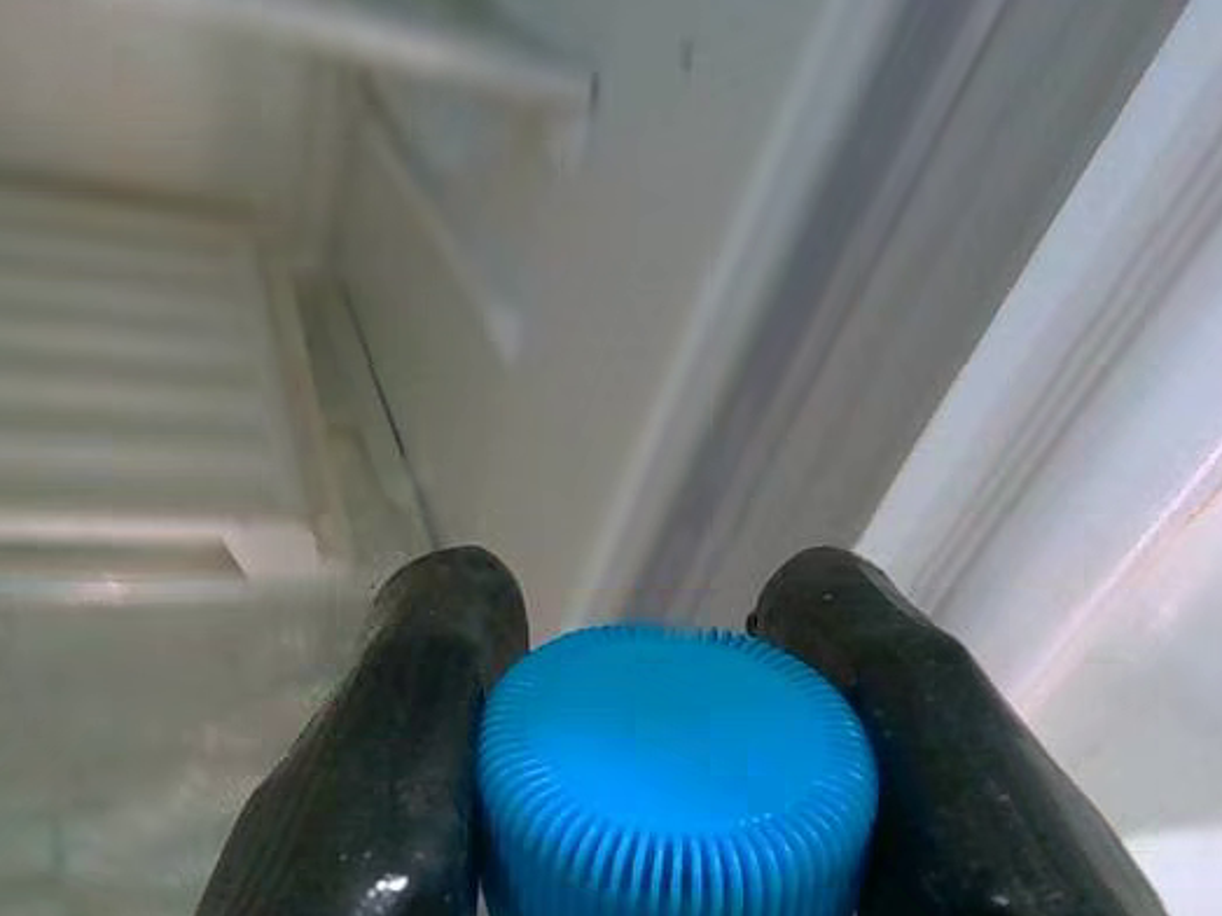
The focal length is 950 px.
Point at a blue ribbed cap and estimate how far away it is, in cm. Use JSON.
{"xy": [676, 819], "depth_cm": 6.3}
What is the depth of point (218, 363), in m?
0.35
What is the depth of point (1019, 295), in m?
0.14
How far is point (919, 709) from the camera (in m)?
0.07
